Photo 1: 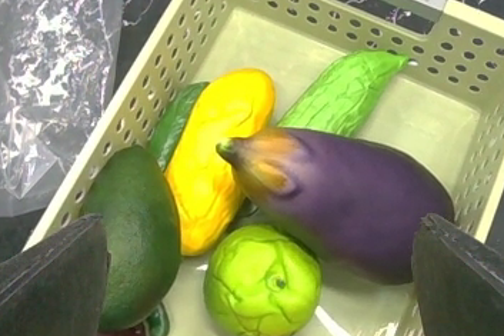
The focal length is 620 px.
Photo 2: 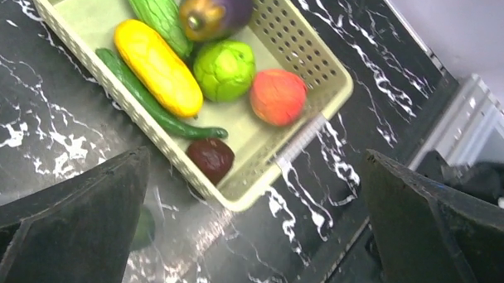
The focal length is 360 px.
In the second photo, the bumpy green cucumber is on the left.
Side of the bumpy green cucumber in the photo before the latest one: right.
